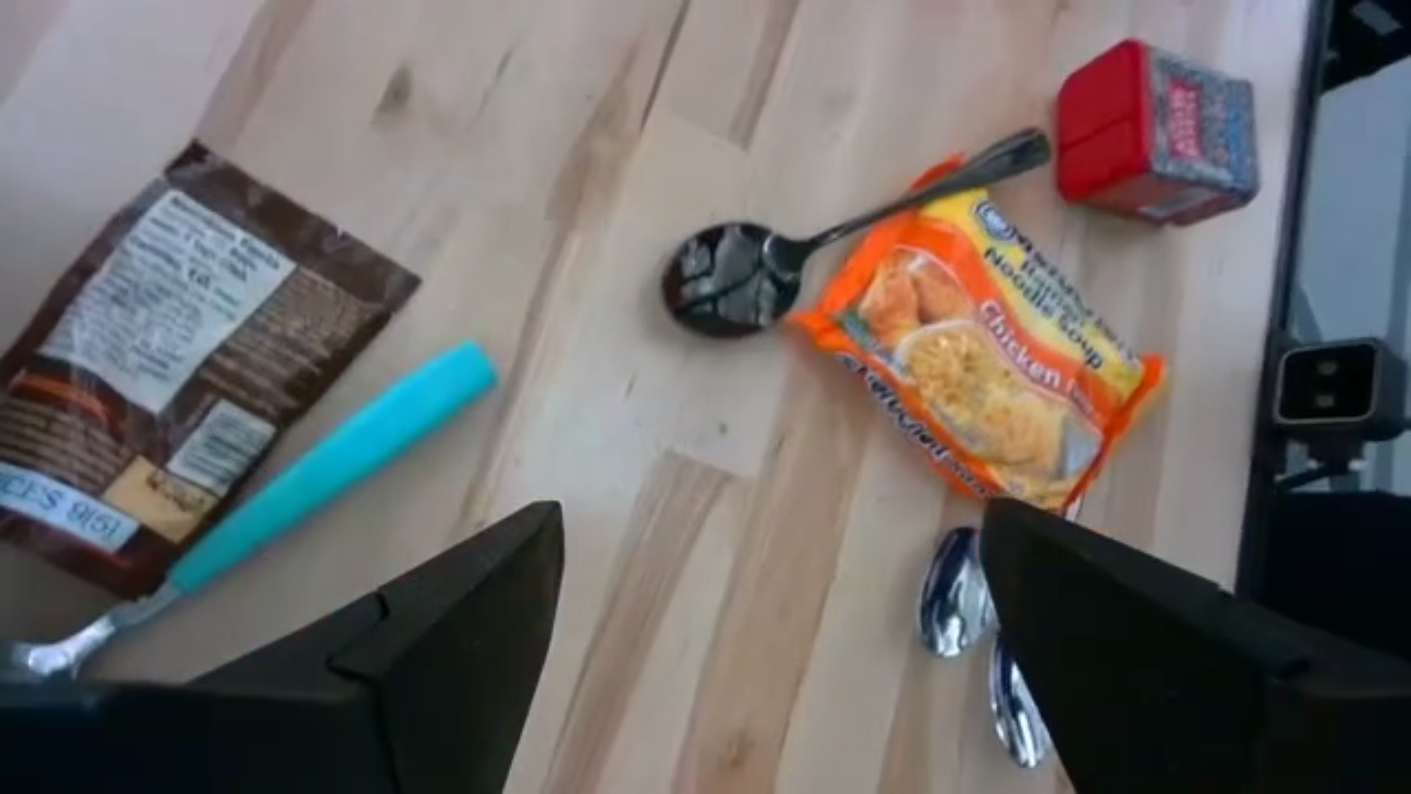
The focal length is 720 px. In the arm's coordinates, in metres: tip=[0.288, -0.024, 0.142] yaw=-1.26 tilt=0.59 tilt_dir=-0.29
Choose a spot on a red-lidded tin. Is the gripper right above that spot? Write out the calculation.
Red-lidded tin: at (1154, 129)
Where the gripper would land: (586, 508)
Gap right in the image: about 0.241 m
Gap up in the image: about 0.167 m
Image right, in the arm's axes = (cos(yaw), sin(yaw)) = (cos(-1.26), sin(-1.26)) = (0.306, -0.952)
Image up, in the arm's axes = (-sin(yaw), cos(yaw)) = (0.952, 0.306)
Move = gap right * image right + gap up * image up = 0.241 * (0.306, -0.952) + 0.167 * (0.952, 0.306) = (0.233, -0.178) m
New position = tip + move = (0.288, -0.024) + (0.233, -0.178) = (0.521, -0.202) m
Distance to move = sqrt(0.233^2 + (-0.178)^2) = 0.293 m
Lined up (within 0.02 m)? 0.293 >= 0.02, so no
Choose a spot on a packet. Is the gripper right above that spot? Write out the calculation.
Packet: at (217, 307)
Where the gripper would land: (586, 508)
Gap right in the image: about -0.116 m
Gap up in the image: about 0.061 m
Image right, in the arm's axes = (cos(yaw), sin(yaw)) = (cos(-1.26), sin(-1.26)) = (0.306, -0.952)
Image up, in the arm's axes = (-sin(yaw), cos(yaw)) = (0.952, 0.306)
Move = gap right * image right + gap up * image up = -0.116 * (0.306, -0.952) + 0.061 * (0.952, 0.306) = (0.023, 0.129) m
New position = tip + move = (0.288, -0.024) + (0.023, 0.129) = (0.311, 0.105) m
Distance to move = sqrt(0.023^2 + 0.129^2) = 0.131 m
Lined up (within 0.02 m)? 0.131 >= 0.02, so no
